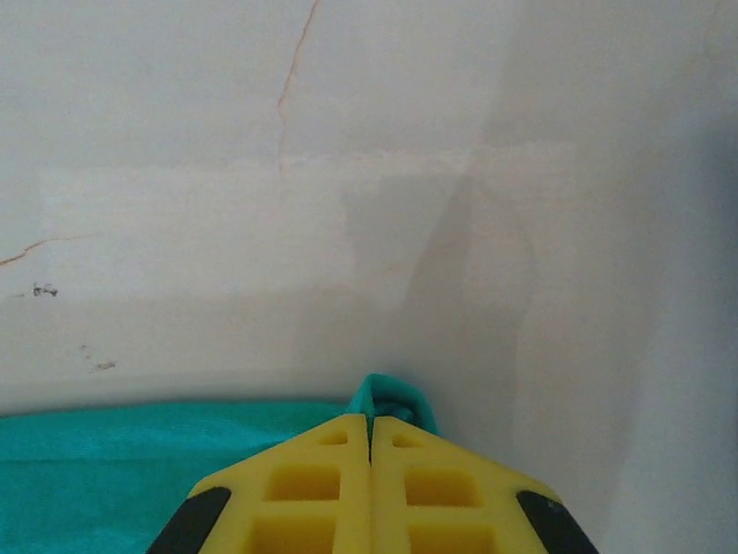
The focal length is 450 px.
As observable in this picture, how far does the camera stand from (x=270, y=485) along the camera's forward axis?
6.7cm

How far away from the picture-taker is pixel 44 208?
4.29 inches

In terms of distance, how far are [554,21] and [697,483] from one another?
11.0 centimetres

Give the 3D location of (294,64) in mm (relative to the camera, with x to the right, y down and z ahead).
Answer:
(-16, -47, 100)

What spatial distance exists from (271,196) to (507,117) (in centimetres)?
5.6

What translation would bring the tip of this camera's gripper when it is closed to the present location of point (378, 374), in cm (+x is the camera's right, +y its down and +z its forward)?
(0.1, -1.1, 1.2)

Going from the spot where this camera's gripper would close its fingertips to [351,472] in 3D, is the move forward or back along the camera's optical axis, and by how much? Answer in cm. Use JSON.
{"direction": "back", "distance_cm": 2.5}

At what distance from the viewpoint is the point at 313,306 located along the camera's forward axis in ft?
0.35

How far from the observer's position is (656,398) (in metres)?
0.10

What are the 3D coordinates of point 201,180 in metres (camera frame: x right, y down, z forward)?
(-0.039, -0.022, 0.105)

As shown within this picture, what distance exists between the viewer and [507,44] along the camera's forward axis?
97 millimetres

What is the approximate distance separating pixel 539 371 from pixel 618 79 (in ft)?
0.22

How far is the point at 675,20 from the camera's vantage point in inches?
3.68

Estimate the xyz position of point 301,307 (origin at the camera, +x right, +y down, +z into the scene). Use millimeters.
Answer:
(-15, 7, 107)

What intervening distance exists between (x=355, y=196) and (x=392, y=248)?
0.01 meters

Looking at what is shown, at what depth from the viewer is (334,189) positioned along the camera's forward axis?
10.3 centimetres

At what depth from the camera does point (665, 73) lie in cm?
9.5

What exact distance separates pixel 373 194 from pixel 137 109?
0.06m

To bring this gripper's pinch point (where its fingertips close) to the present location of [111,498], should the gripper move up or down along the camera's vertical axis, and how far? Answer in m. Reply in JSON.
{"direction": "down", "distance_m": 0.023}

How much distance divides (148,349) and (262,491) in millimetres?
63

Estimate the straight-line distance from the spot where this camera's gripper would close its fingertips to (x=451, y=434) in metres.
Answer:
0.02

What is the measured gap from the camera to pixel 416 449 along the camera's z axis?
75 mm
